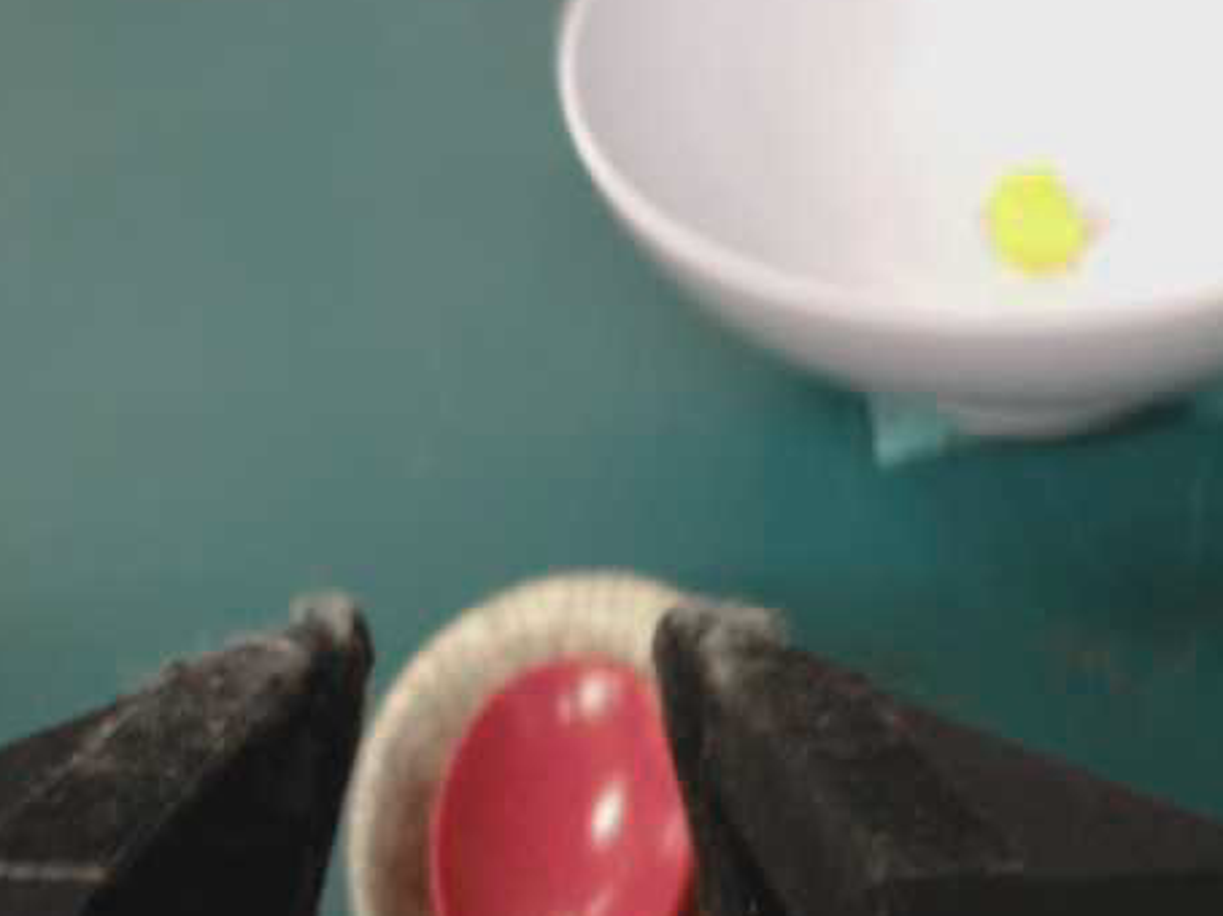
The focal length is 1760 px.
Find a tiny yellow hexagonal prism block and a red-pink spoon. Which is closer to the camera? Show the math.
Tiny yellow hexagonal prism block: pixel (1029, 220), depth ≈ 31.0 cm
Red-pink spoon: pixel (560, 866), depth ≈ 24.5 cm
Compare the depths: 24.5 < 31.0
Closer: red-pink spoon
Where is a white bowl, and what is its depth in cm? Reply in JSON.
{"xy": [822, 163], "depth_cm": 33.9}
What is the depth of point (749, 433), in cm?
32.5
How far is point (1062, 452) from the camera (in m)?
0.306
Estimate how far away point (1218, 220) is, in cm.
31.4
